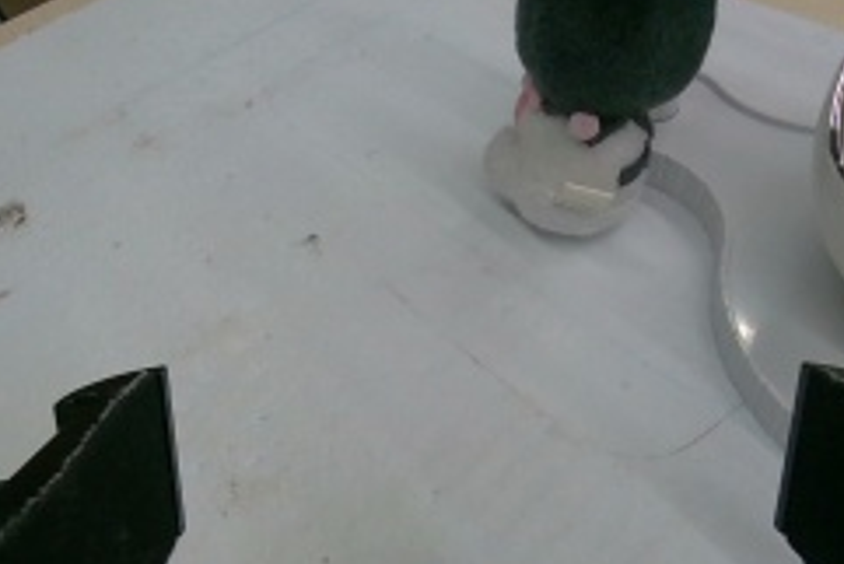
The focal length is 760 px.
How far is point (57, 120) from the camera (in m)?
0.403
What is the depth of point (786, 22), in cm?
35.1
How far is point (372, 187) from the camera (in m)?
0.322
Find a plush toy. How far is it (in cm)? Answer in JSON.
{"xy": [614, 12], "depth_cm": 21.7}
